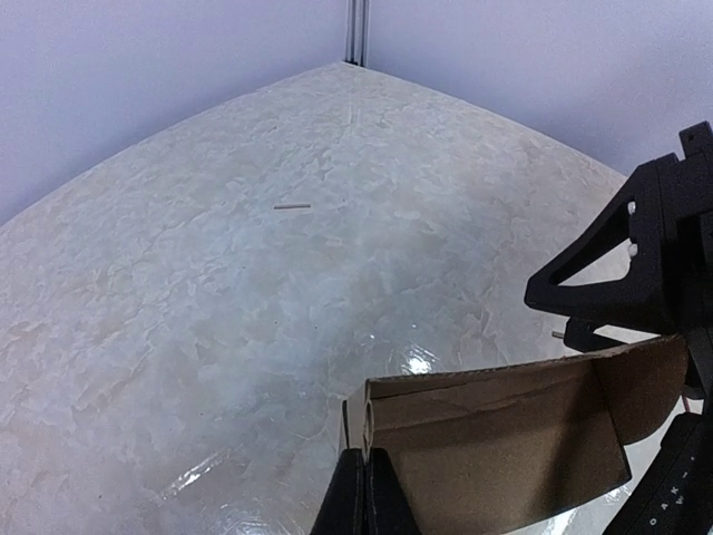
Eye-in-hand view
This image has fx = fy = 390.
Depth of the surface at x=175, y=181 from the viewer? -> The surface at x=175, y=181 sits about 40.4 cm away.
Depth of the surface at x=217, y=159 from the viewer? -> The surface at x=217, y=159 sits about 43.5 cm away.
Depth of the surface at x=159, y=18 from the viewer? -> The surface at x=159, y=18 sits about 40.5 cm away.
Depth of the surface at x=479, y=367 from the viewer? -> The surface at x=479, y=367 sits about 26.5 cm away.
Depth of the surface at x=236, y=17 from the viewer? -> The surface at x=236, y=17 sits about 49.6 cm away.
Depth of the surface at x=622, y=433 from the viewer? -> The surface at x=622, y=433 sits about 12.5 cm away.
